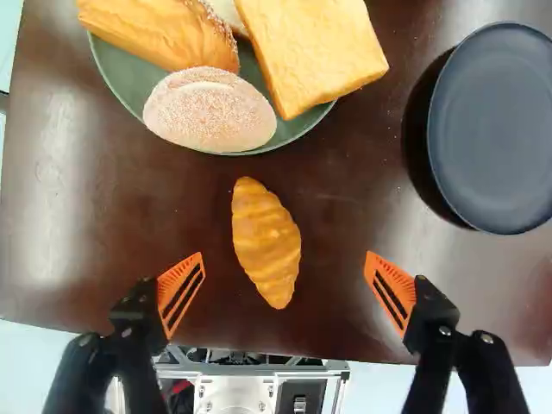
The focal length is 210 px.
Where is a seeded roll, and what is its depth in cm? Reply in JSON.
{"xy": [210, 109], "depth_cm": 15.6}
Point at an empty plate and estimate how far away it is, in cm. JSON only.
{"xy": [496, 129], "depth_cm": 25.1}
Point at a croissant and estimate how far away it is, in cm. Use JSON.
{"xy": [267, 242], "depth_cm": 19.5}
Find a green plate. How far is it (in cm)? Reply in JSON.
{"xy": [301, 129], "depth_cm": 21.4}
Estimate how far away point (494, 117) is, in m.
0.248
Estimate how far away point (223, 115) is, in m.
0.160
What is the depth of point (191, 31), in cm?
15.5
